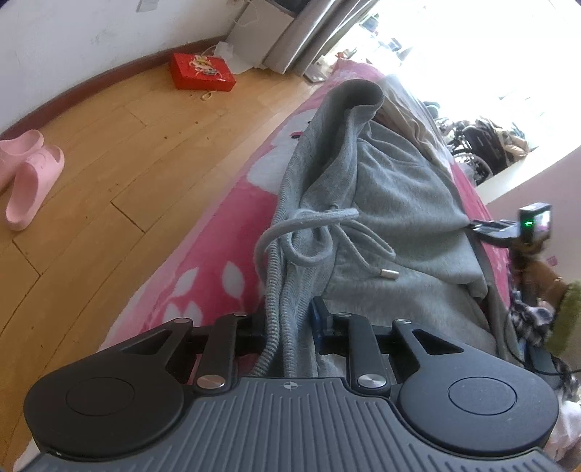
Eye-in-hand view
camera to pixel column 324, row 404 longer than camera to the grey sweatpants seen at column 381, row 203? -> nope
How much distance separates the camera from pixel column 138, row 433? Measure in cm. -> 3.9 centimetres
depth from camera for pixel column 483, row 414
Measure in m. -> 0.041 metres
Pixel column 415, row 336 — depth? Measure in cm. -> 8.5 centimetres
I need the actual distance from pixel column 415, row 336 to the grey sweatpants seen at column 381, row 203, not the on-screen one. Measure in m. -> 0.144 metres
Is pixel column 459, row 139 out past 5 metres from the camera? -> nope
